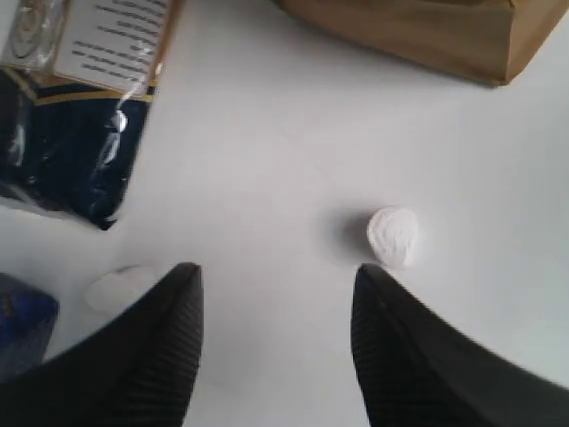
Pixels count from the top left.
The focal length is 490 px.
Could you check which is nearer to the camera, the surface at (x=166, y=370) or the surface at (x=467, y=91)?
the surface at (x=166, y=370)
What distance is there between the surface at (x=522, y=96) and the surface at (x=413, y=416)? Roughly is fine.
16 centimetres
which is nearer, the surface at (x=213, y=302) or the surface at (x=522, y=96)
the surface at (x=522, y=96)
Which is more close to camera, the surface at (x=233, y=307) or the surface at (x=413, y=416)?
the surface at (x=413, y=416)
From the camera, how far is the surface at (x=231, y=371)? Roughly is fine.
23 centimetres
